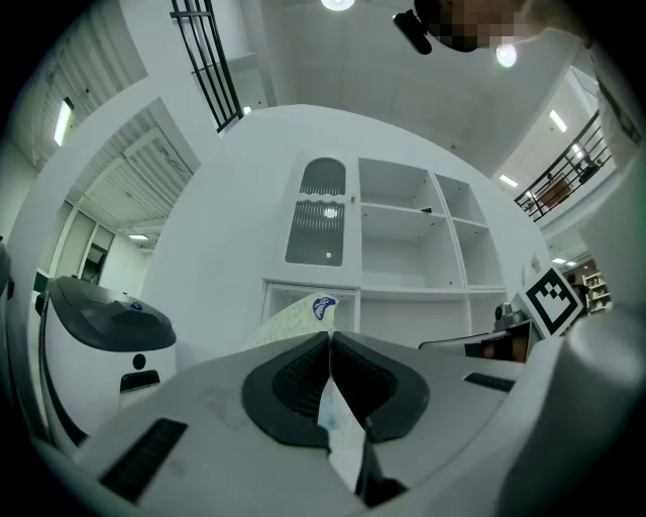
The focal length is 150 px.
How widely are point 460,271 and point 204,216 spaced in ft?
4.58

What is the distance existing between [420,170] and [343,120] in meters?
1.25

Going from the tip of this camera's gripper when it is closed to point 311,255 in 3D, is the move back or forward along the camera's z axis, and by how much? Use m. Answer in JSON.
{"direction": "forward", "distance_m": 0.356}

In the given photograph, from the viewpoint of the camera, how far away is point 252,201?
0.86 m

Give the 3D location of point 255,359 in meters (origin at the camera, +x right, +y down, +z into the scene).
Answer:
(-0.036, 0.054, 0.067)

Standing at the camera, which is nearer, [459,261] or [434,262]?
[459,261]

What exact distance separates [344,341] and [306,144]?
55.87 inches

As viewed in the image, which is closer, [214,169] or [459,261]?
[459,261]

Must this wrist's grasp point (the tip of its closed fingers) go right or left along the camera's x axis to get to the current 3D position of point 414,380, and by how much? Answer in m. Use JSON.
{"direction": "right", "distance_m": 0.028}

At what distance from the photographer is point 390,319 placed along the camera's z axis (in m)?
0.63

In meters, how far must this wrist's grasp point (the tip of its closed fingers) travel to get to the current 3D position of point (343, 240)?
0.39

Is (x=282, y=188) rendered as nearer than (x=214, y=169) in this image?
Yes

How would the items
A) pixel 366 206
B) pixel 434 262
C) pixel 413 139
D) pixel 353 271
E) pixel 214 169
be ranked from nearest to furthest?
pixel 353 271
pixel 366 206
pixel 434 262
pixel 214 169
pixel 413 139

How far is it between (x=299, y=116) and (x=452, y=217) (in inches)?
74.56

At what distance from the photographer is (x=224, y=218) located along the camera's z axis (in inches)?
32.37

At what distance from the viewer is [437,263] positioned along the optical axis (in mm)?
593

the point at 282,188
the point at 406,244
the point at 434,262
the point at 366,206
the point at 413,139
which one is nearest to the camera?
the point at 366,206

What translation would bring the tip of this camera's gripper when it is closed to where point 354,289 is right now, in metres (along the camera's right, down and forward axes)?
(0.078, 0.040, 0.326)

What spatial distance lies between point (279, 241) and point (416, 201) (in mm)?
809

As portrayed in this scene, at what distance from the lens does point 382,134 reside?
3.931 feet

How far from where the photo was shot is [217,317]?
24.25 inches

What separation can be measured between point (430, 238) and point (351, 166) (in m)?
0.51

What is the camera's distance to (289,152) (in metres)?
1.05

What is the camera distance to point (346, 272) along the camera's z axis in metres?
0.44

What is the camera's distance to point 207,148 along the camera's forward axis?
43.83 inches

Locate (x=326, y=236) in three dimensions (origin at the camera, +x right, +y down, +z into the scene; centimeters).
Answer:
(0.3, -6.7, 49.0)

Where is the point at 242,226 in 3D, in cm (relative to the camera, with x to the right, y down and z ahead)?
(-47.0, -17.5, 79.6)
